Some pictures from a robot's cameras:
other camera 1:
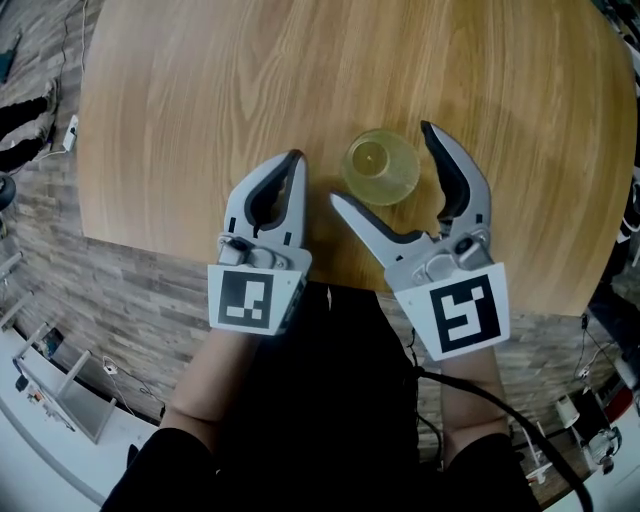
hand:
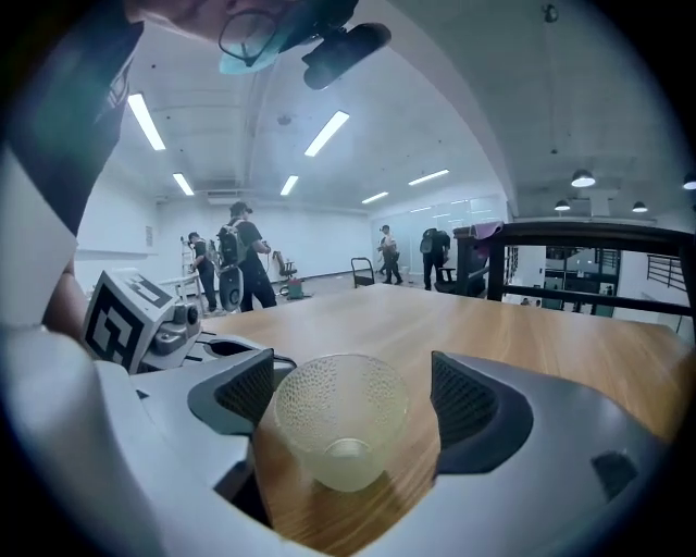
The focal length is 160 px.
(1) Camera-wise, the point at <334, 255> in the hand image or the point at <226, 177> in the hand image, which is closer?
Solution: the point at <226, 177> in the hand image
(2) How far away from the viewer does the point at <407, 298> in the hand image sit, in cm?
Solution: 58 centimetres
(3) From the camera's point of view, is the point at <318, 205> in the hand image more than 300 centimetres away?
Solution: yes
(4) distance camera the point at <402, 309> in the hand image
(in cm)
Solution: 48 centimetres
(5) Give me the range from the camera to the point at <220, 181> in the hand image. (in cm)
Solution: 366 centimetres
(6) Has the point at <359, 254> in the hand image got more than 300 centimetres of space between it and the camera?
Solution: yes
